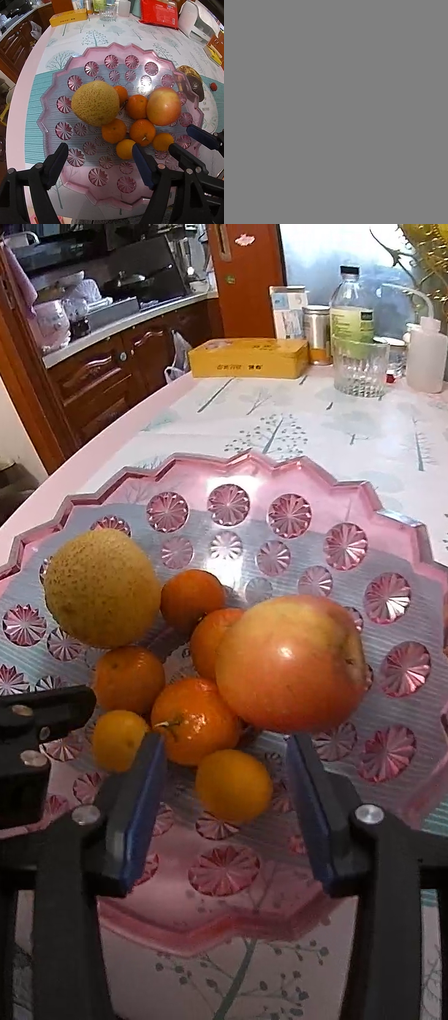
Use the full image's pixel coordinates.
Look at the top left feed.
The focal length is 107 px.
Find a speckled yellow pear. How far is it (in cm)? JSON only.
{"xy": [95, 103], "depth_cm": 11.8}
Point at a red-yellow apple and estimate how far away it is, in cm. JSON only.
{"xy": [164, 105], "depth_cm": 12.9}
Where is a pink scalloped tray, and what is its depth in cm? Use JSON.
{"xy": [80, 57], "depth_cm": 17.0}
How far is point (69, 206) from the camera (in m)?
0.152
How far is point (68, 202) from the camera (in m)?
0.155
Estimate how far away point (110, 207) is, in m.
0.150
